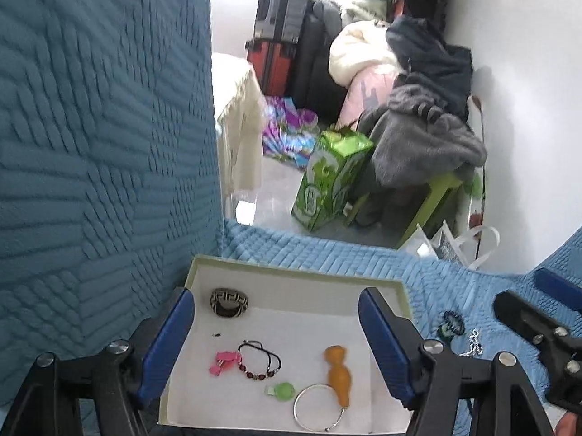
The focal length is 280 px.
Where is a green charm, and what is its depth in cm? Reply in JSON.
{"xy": [282, 390], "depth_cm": 28.6}
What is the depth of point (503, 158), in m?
0.694
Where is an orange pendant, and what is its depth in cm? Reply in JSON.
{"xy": [339, 373], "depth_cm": 30.6}
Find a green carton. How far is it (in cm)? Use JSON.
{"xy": [329, 180], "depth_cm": 85.0}
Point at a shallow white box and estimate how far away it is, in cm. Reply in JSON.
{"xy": [390, 284], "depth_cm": 30.1}
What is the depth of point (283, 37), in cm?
127.0
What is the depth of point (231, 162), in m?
0.645
